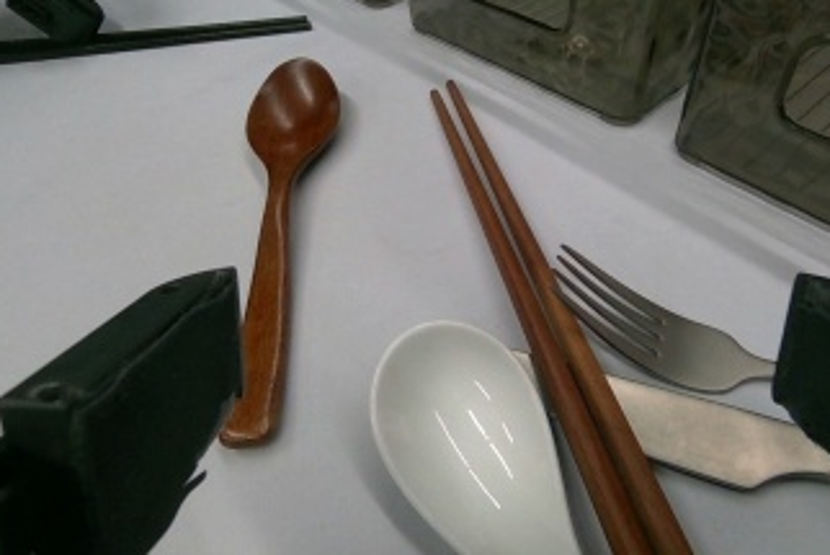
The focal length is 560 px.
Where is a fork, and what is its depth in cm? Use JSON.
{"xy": [676, 347], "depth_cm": 16.4}
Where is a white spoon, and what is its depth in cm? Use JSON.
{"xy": [460, 424], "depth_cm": 13.9}
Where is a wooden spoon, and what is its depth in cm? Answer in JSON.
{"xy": [292, 117], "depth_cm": 23.6}
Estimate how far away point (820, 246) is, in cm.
18.7
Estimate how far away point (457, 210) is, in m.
0.21
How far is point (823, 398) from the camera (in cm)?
7.6
